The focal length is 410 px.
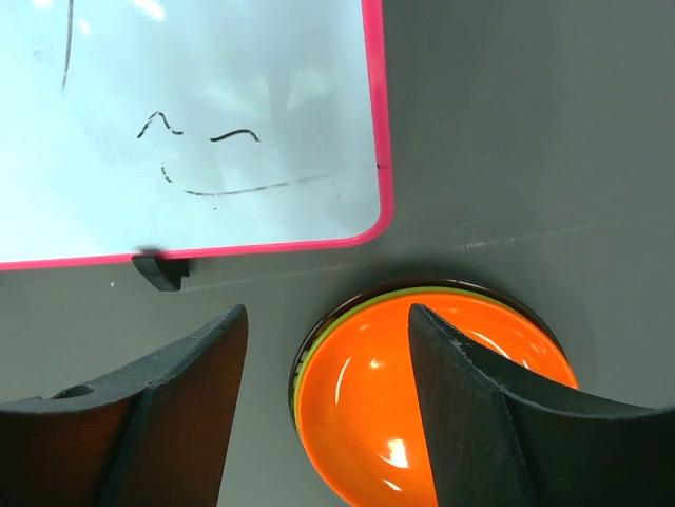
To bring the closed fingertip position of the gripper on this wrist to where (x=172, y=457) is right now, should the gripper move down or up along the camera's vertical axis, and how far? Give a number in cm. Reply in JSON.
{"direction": "down", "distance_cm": 1.9}

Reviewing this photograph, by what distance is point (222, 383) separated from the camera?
0.376ft

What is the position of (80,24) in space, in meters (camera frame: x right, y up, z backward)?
(-0.077, 0.069, -0.122)

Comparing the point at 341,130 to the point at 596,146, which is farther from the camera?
the point at 596,146

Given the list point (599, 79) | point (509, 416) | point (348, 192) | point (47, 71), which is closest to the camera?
point (509, 416)

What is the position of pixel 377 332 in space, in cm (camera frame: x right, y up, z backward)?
(2.1, -4.1, -22.4)

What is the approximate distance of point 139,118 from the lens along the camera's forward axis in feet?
0.485

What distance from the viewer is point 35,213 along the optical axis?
0.628 feet

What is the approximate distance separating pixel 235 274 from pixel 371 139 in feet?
0.424

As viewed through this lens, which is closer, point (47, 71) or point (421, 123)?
point (47, 71)

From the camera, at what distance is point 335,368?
0.765 ft

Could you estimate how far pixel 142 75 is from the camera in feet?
0.441

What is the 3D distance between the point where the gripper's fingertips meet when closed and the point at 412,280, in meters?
0.080

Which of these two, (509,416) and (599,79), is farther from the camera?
(599,79)

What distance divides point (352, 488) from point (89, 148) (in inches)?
9.00

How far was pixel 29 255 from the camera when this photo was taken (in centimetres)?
21.8

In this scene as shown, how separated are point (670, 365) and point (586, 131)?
144 mm

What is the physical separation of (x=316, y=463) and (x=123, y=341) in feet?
0.476

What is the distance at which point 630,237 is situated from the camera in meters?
0.215

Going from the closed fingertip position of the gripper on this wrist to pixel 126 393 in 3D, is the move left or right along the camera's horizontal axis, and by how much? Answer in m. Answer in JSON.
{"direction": "left", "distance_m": 0.033}

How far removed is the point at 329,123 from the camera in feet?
0.484

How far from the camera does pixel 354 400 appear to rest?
9.64 inches

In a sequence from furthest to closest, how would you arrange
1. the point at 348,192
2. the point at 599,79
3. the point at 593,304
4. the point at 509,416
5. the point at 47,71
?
the point at 593,304 > the point at 599,79 > the point at 348,192 > the point at 47,71 > the point at 509,416

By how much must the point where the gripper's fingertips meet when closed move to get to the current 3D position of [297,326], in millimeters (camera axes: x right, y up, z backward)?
(-20, -22, -102)

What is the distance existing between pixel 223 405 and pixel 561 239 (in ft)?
0.627

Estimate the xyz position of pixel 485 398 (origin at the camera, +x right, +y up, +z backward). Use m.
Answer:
(0.028, -0.026, -0.076)

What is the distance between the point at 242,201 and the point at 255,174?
0.018 meters
